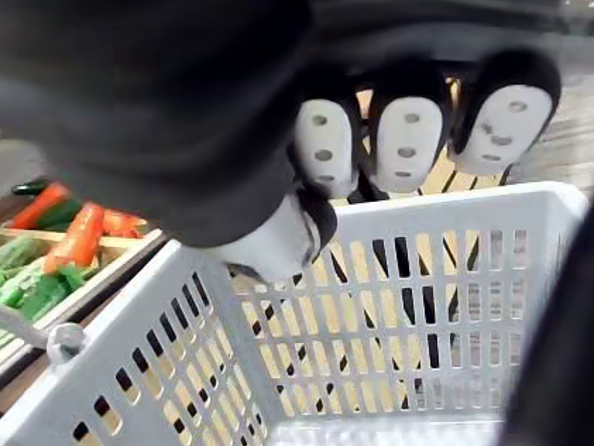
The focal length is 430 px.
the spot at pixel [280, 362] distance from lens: 0.34 m
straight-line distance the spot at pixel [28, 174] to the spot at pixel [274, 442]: 0.31 m
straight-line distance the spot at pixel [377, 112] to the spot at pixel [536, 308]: 0.23 m
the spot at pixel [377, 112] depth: 0.08 m
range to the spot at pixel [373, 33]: 0.07 m
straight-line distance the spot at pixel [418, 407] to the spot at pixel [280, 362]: 0.11 m
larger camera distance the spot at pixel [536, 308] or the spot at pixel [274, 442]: the spot at pixel [274, 442]
